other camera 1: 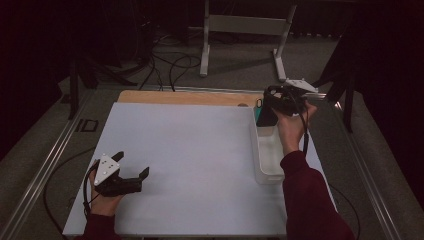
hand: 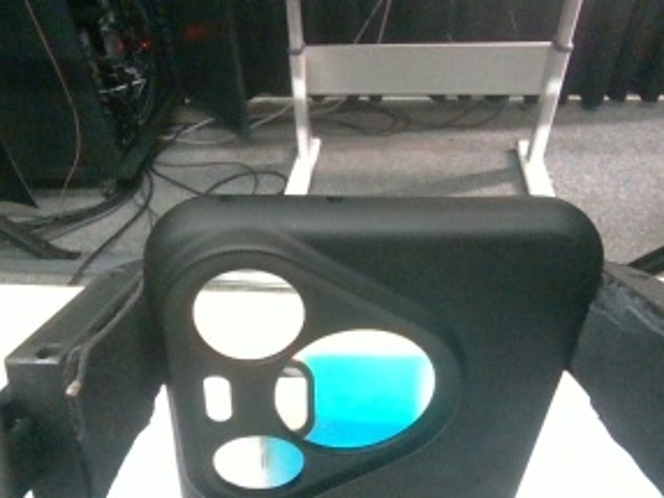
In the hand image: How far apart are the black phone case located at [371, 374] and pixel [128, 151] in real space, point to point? Approx. 175.4 cm.
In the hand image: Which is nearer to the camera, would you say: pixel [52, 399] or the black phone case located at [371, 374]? Pixel [52, 399].
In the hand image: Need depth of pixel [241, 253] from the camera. Approx. 7.8 cm.
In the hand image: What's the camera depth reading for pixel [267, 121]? Approx. 200.9 cm.
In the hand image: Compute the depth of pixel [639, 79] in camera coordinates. Approx. 199.3 cm.
